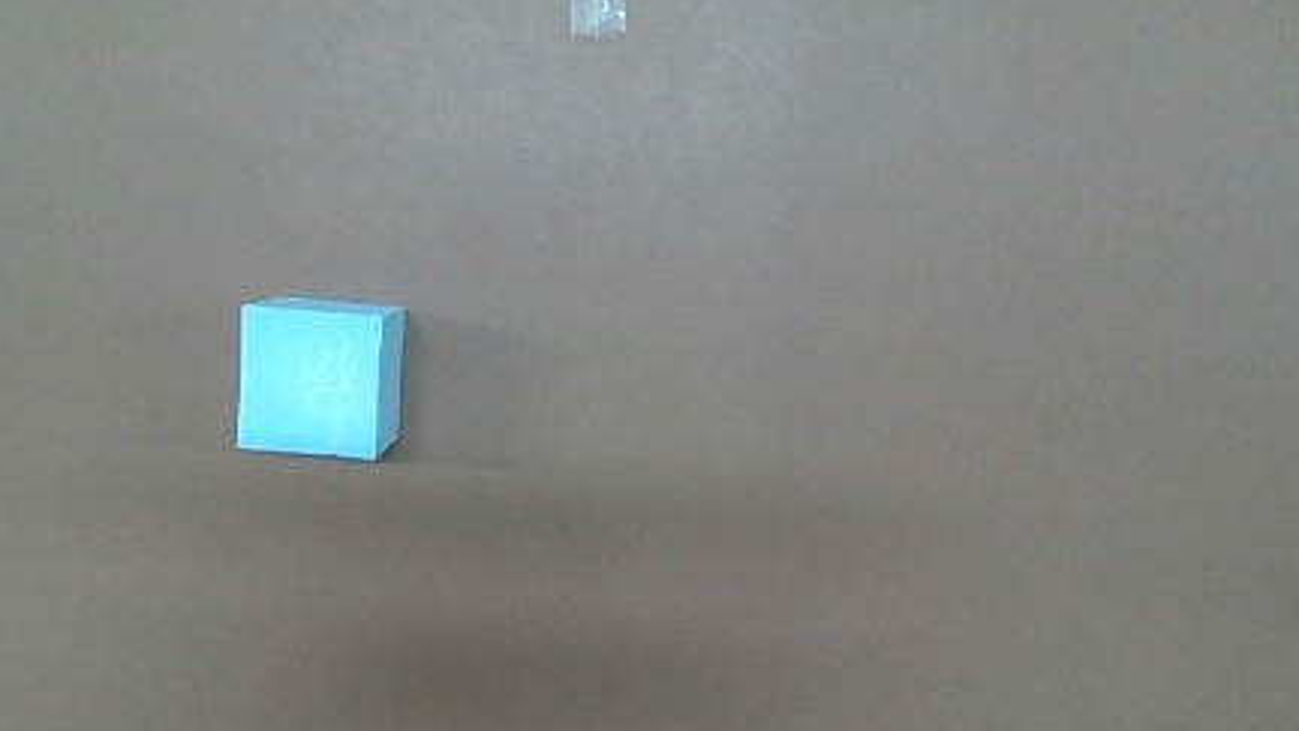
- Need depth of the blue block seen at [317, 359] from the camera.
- 48.4 cm
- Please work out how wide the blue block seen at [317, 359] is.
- 6.5 cm
